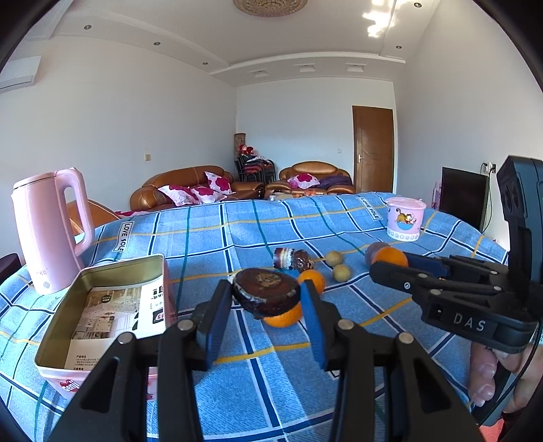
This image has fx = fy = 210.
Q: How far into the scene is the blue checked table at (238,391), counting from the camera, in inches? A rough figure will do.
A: That's 5 inches.
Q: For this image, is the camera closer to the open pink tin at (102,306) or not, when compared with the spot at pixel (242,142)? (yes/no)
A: yes
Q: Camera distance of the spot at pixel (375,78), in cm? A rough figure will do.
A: 300 centimetres or so.
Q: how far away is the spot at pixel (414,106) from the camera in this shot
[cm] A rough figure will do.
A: Close to 241 centimetres.
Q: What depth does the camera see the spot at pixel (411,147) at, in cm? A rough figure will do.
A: Estimated at 286 centimetres.
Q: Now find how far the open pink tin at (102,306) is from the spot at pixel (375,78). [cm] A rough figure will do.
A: roughly 501 centimetres
